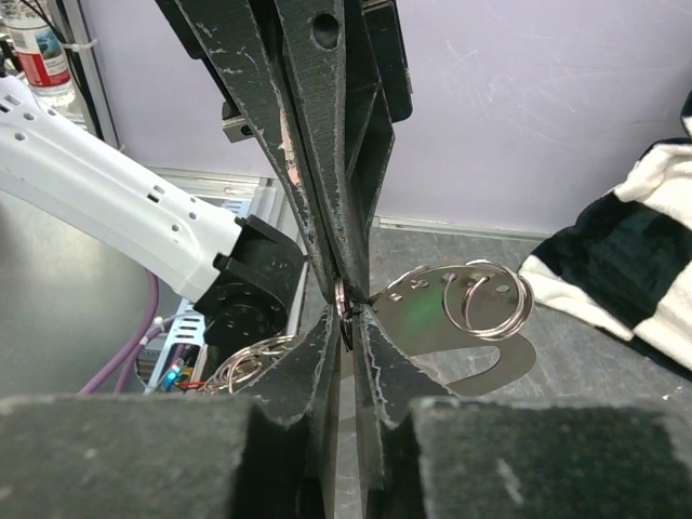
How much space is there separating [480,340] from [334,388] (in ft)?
0.216

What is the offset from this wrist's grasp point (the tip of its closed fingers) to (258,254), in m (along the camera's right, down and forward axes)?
(-0.068, -0.021, 0.215)

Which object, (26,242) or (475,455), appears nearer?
(475,455)

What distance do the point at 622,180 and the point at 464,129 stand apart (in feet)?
0.795

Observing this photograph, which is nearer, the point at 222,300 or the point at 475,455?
the point at 475,455

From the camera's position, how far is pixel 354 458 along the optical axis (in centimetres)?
39.6

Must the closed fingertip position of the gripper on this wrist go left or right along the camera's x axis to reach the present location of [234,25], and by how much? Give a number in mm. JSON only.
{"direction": "left", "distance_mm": 31}

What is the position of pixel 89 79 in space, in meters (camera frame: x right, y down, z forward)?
(-0.328, -0.230, 0.598)

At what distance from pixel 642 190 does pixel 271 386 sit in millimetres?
563

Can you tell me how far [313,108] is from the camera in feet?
0.440

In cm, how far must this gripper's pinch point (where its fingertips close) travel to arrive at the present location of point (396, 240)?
47.0

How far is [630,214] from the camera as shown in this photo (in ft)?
1.727

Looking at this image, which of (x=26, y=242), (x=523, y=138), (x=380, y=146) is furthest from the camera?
(x=523, y=138)

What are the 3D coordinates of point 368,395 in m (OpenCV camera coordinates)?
(0.004, 0.023, 0.079)

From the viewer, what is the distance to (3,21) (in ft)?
2.100

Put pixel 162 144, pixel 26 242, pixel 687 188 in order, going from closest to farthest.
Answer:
1. pixel 687 188
2. pixel 26 242
3. pixel 162 144

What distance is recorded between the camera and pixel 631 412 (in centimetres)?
3.2

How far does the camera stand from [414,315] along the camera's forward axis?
0.142 metres

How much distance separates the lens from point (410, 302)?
14.1 centimetres

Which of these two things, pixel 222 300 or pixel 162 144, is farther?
pixel 162 144

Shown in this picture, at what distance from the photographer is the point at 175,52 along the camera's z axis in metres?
0.580

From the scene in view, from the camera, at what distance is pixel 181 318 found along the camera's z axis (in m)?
0.492

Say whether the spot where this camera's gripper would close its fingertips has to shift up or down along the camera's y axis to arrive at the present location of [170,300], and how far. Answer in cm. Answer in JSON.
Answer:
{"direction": "down", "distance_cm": 2.7}

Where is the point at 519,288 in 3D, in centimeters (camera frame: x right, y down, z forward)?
(5.0, 0.8, 13.4)

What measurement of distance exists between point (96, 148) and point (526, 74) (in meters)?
0.488

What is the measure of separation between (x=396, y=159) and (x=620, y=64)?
29.5cm

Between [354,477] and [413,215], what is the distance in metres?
0.427
